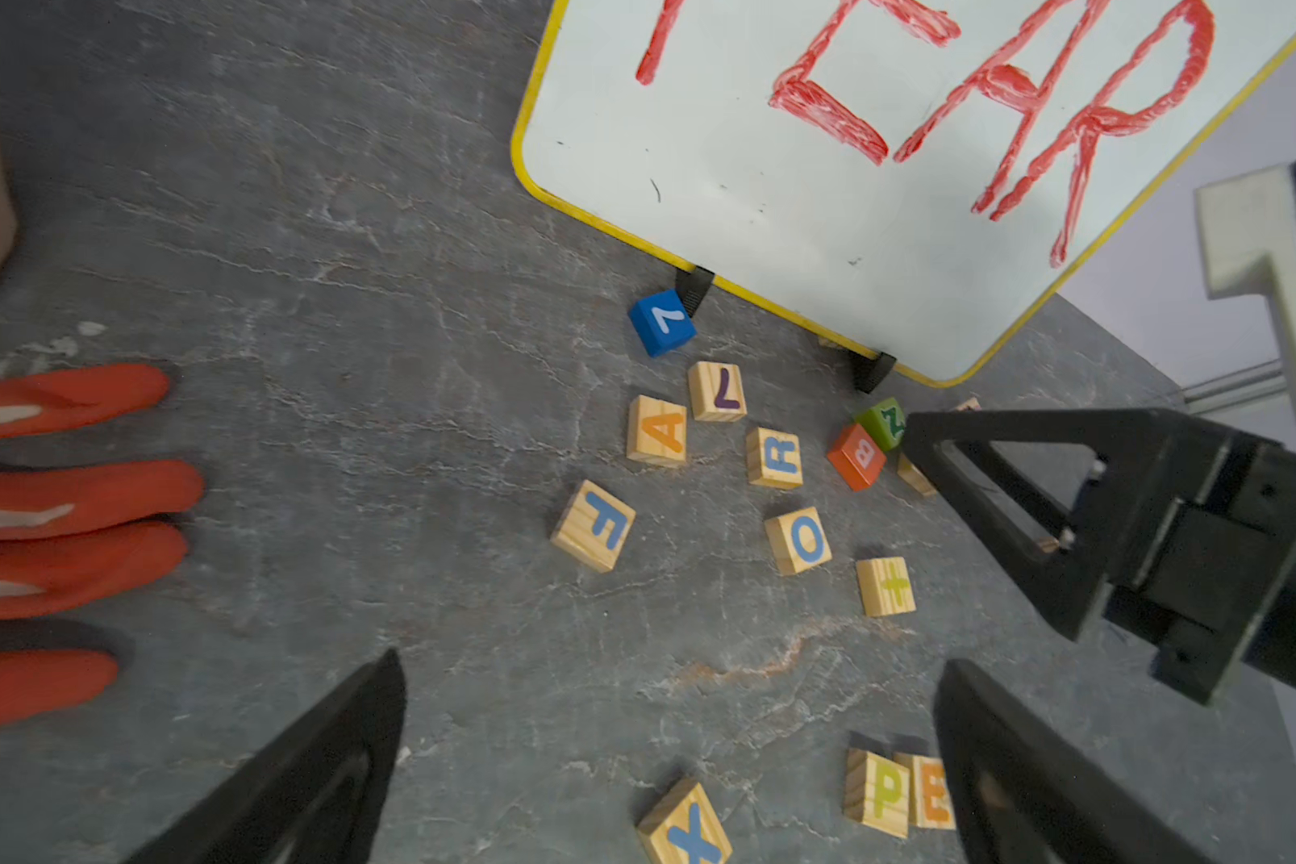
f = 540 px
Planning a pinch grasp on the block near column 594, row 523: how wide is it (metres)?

roughly 0.031 m

